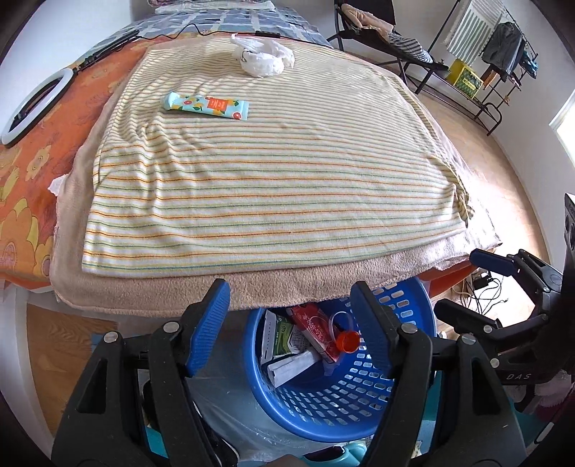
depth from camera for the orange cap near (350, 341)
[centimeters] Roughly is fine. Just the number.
39
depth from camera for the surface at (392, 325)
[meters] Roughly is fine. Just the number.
0.07
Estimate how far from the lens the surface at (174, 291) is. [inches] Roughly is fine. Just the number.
6
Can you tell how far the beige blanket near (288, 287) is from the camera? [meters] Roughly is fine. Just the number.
0.17
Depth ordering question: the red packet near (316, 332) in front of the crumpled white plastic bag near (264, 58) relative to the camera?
No.
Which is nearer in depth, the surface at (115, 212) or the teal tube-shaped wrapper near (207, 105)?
surface at (115, 212)
